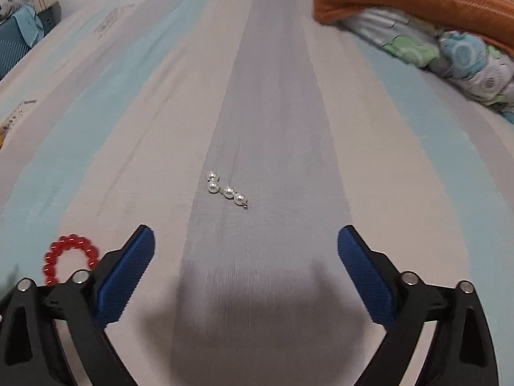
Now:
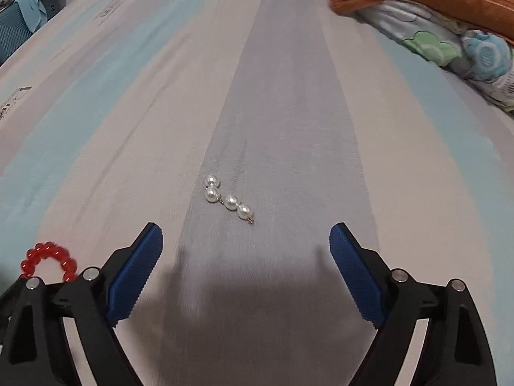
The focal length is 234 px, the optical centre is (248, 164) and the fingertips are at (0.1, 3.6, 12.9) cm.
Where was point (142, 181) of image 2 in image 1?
[153, 180]
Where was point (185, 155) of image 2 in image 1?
[189, 156]
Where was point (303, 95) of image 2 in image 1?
[288, 103]
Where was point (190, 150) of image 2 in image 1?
[193, 152]
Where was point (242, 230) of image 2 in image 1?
[239, 215]
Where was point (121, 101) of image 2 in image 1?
[128, 112]
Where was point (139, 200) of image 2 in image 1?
[151, 196]
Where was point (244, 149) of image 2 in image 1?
[238, 149]
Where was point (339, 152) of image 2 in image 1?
[319, 150]
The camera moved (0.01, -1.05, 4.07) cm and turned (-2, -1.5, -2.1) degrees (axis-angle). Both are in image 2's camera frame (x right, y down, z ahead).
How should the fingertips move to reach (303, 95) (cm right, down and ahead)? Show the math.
Same point in image 1: (288, 103)
Lens distortion: small
With the camera's turn undone = (288, 103) rotated by (2, 1.5, 2.1) degrees = (297, 96)
Shift in x = 297 − 303 = -6 px, too small to triangulate
Depth by eye ≈ 26.5 cm
Right of the camera ≈ 6.5 cm
Down from the camera ≈ -8.2 cm
Offset = (right, down, depth) − fingertips = (6.5, -8.2, 26.5) − (0.1, 3.6, 12.9) = (6.4, -11.8, 13.6) cm
Between the fingers? no
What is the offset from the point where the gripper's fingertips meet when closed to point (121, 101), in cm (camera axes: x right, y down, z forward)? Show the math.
Same point in image 1: (128, 112)
Lens distortion: too large to triangulate
Depth by eye ≈ 26.3 cm
Right of the camera ≈ -16.5 cm
Down from the camera ≈ -8.2 cm
Offset = (right, down, depth) − fingertips = (-16.5, -8.2, 26.3) − (0.1, 3.6, 12.9) = (-16.6, -11.8, 13.4) cm
Between the fingers? no
